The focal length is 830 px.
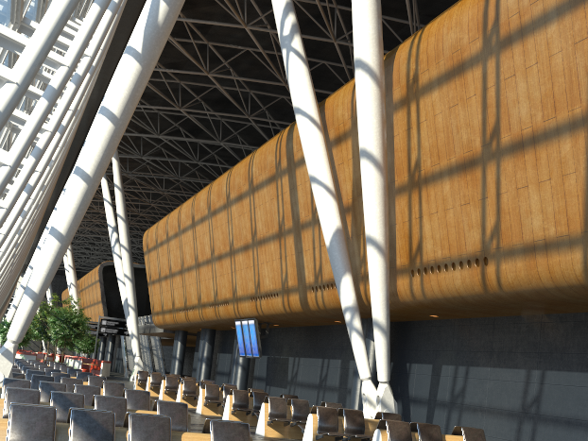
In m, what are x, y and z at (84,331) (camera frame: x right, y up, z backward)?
(-11.57, -6.21, -46.69)

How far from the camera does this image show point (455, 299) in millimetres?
15350

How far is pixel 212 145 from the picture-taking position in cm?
6448

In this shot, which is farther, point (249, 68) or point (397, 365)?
point (249, 68)

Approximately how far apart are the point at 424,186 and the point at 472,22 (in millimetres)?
3200

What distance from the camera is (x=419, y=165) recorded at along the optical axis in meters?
16.0

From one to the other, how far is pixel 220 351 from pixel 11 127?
897 inches

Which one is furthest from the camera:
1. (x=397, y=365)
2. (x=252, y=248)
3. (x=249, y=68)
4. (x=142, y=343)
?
(x=142, y=343)

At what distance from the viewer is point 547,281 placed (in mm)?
12512

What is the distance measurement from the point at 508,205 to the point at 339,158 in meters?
6.76

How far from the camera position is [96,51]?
11286mm

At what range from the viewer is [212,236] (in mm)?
31162

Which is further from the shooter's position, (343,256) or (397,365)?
(397,365)

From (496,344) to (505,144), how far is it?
16.4 ft

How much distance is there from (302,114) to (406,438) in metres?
9.49

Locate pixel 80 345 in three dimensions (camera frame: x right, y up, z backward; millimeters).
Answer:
(-14137, -8328, -55924)

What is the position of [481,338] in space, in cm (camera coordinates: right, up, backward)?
(394, -246, -1715)

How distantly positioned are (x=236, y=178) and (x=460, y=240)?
13.8m

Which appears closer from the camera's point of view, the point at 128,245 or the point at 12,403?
the point at 12,403

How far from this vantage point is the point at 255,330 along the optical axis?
90.0ft

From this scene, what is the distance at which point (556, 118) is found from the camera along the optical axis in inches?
475

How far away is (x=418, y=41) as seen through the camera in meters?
15.9

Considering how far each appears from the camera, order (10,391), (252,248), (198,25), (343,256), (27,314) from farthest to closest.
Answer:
1. (198,25)
2. (252,248)
3. (343,256)
4. (27,314)
5. (10,391)
